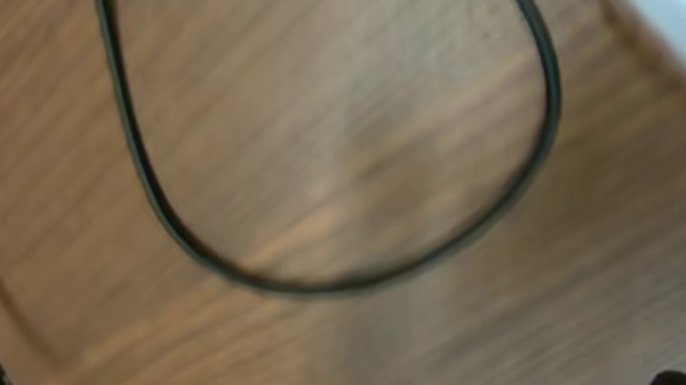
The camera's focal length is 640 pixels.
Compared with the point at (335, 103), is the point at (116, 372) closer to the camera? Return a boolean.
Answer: False
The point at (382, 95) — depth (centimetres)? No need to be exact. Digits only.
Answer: 22
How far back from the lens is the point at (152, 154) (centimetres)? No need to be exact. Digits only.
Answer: 24
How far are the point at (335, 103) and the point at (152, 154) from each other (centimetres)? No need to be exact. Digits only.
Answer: 8
